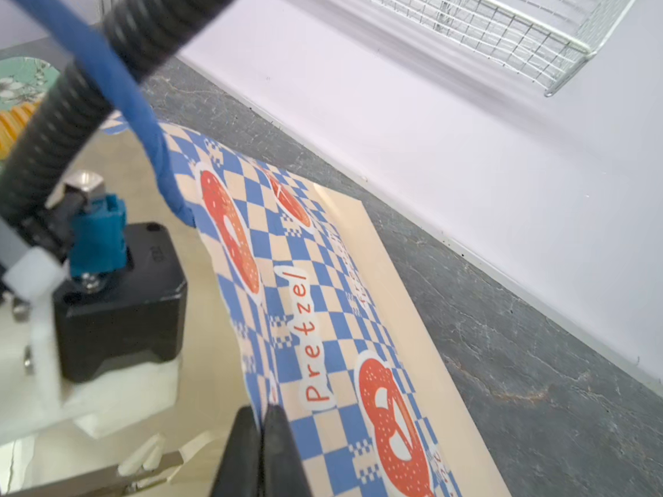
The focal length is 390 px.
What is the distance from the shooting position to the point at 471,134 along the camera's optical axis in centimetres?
53.0

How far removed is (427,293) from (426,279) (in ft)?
0.066

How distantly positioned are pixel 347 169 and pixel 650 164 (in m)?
0.340

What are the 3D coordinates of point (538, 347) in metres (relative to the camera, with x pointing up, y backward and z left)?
(-0.107, -0.534, -0.239)

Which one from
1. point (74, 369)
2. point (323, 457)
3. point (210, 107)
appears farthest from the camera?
point (210, 107)

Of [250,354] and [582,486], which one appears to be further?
[582,486]

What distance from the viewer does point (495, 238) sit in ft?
1.946

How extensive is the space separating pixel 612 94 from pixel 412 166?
22.4 cm

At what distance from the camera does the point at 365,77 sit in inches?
21.54

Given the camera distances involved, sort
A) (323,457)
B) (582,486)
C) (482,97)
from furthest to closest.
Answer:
(482,97), (582,486), (323,457)

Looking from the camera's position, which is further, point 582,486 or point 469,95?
point 469,95

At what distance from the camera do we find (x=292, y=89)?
61.0 centimetres

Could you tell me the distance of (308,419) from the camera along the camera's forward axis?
0.121 m

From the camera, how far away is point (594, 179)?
0.498 m

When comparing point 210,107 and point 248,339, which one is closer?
point 248,339

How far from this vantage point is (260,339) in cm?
10.8

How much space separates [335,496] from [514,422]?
1.341 feet

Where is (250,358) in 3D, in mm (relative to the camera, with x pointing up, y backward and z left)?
(-25, -96, 20)

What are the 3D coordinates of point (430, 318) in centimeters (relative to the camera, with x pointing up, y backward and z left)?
(-7.5, -50.2, -11.2)

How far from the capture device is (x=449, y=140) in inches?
21.49

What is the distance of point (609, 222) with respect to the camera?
1.695 feet

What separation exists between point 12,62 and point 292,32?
0.432 m

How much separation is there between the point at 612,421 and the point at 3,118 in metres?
0.774
